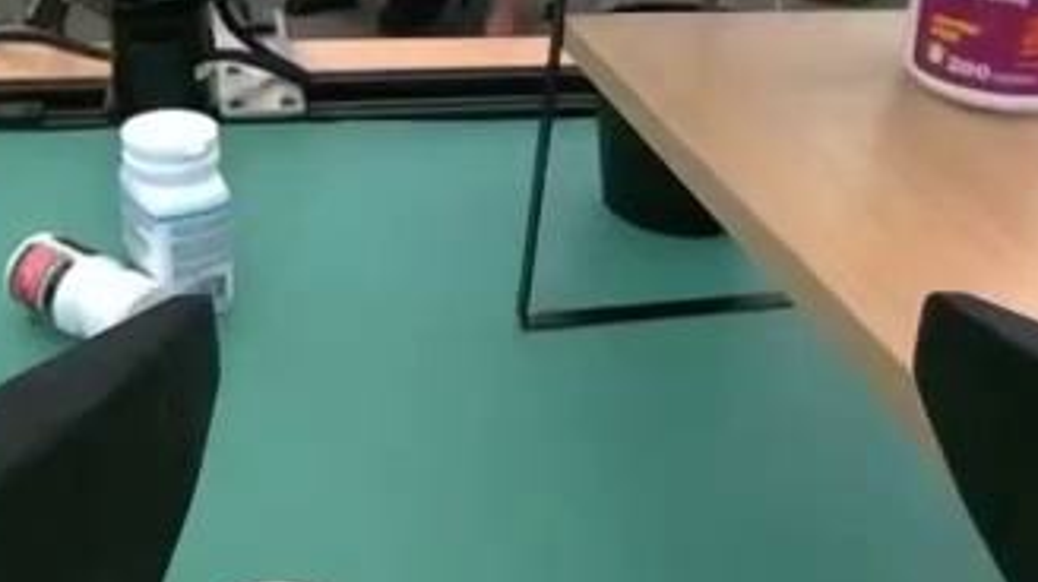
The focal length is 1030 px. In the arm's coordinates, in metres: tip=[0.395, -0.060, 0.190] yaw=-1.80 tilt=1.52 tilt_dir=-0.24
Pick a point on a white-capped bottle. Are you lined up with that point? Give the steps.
White-capped bottle: pixel (169, 147)
Spot straight below the gripper: below the image
Offset right in the image ≈ -0.125 m
Offset up in the image ≈ 0.290 m
Image right, in the arm's axes = (cos(yaw), sin(yaw)) = (cos(-1.80), sin(-1.80)) = (-0.227, -0.974)
Image up, in the arm's axes = (-sin(yaw), cos(yaw)) = (0.974, -0.227)
Move = offset right × image right + offset up × image up = -0.125 × (-0.227, -0.974) + 0.290 × (0.974, -0.227) = (0.311, 0.056) m
New position = tip + move = (0.395, -0.060) + (0.311, 0.056) = (0.706, -0.004) m
Distance to move = √(0.311² + 0.056²) = 0.316 m
Lined up (within 0.02 m)? 0.316 ≥ 0.02, so no
